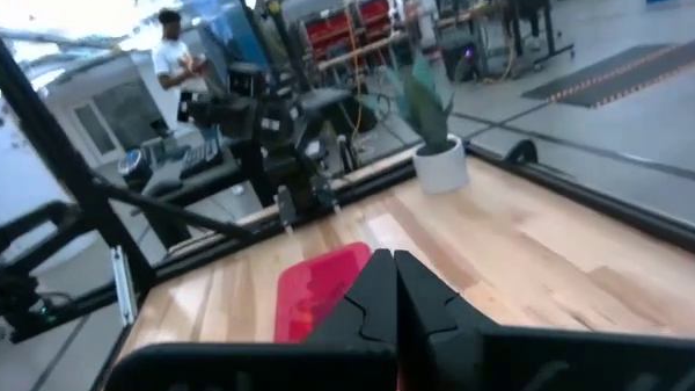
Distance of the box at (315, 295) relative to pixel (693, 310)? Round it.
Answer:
about 41 cm
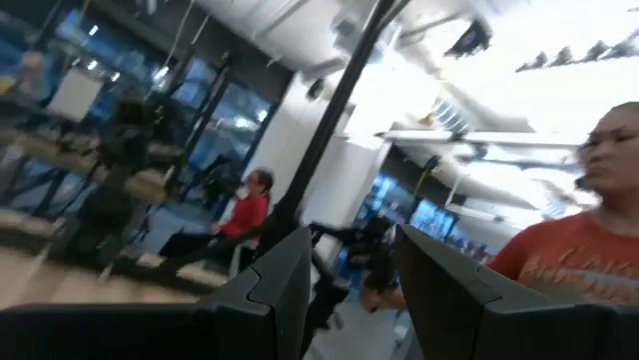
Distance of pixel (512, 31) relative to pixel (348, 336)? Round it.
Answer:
about 319 cm
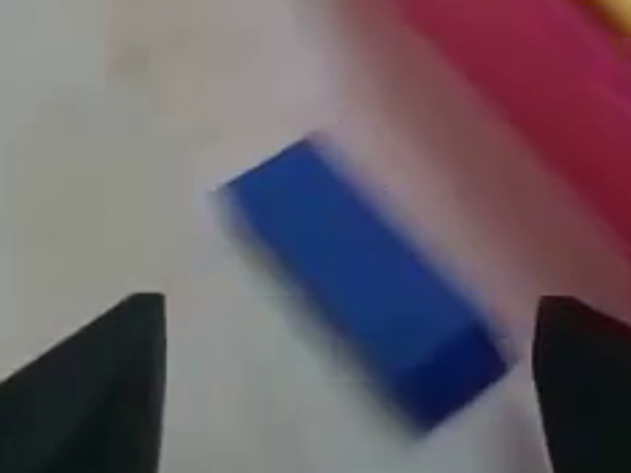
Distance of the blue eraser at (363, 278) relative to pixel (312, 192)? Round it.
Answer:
about 2 cm
